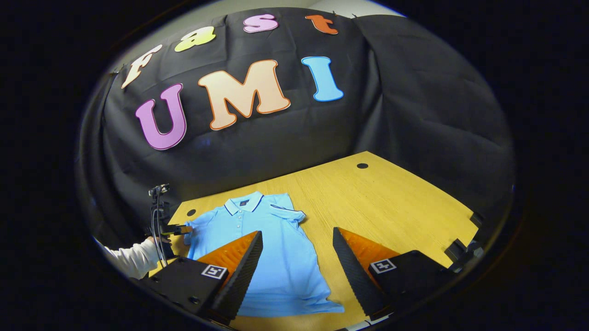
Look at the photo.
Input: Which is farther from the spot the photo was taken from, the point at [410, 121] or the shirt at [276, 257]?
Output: The point at [410, 121].
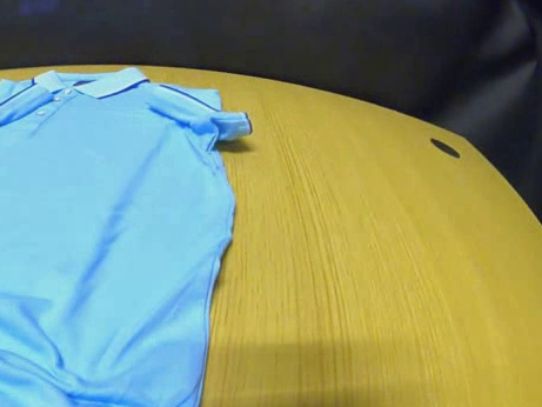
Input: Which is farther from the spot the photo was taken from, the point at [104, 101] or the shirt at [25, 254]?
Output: The point at [104, 101].
